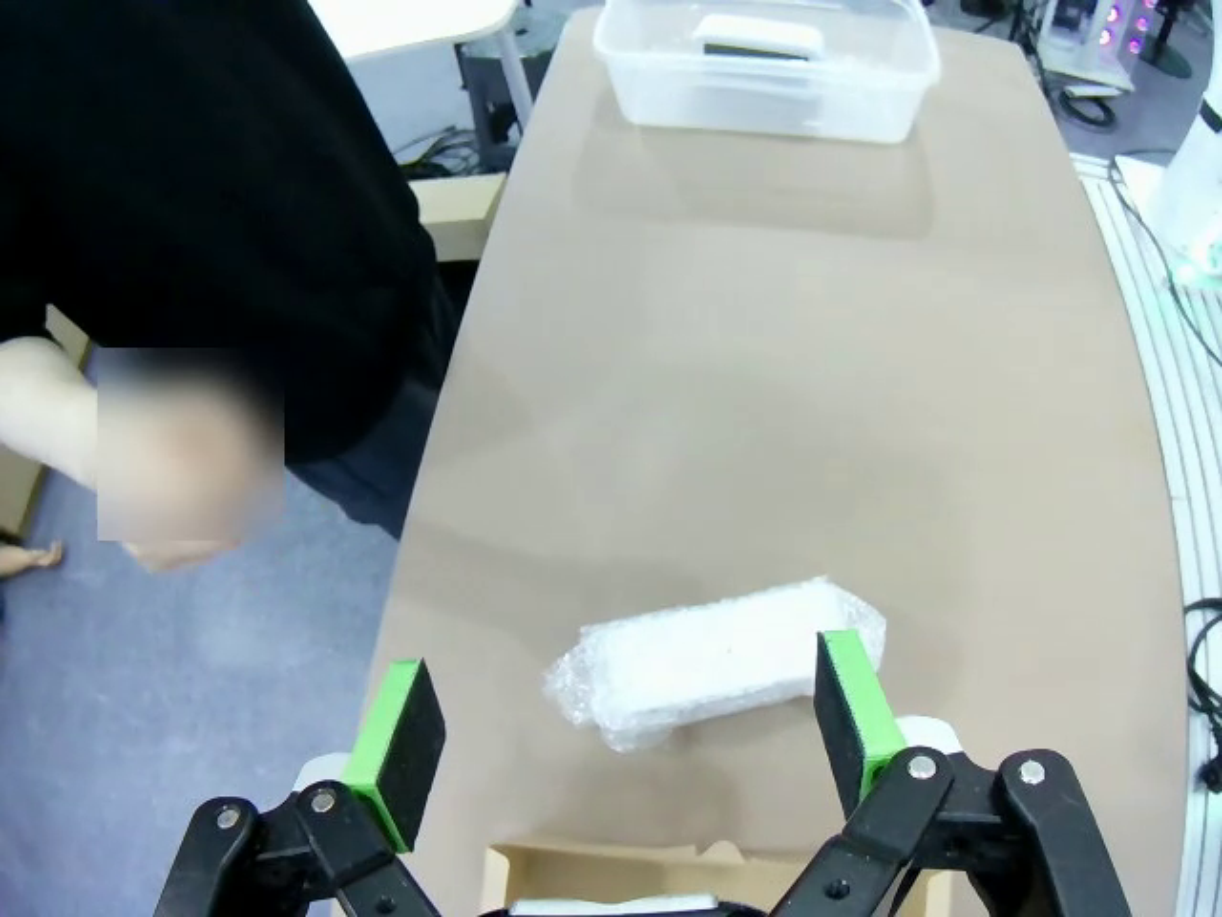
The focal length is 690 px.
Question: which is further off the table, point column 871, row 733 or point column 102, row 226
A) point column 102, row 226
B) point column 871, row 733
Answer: B

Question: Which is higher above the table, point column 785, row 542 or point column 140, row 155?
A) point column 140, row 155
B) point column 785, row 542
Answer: A

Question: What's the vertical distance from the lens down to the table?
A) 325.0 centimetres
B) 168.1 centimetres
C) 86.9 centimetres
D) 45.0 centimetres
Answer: D

